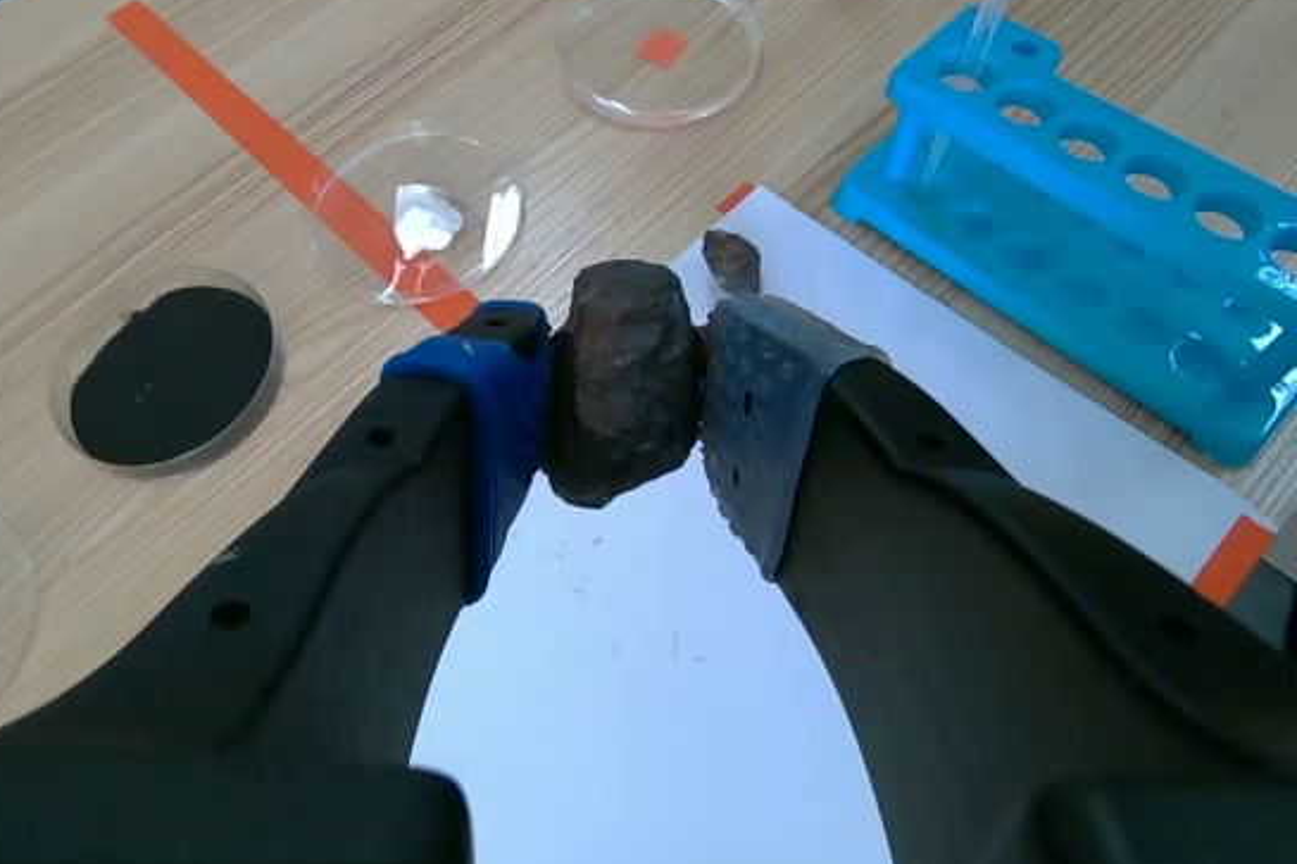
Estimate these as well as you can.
Operator: Does the dark mineral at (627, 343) miss out on being the less distant of it and the stone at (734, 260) from the lens?
A) yes
B) no
Robot: B
Operator: Moving straight at a fixed speed, which of the stone or the dark mineral would take the camera more seconds to touch?
A) the dark mineral
B) the stone
Robot: B
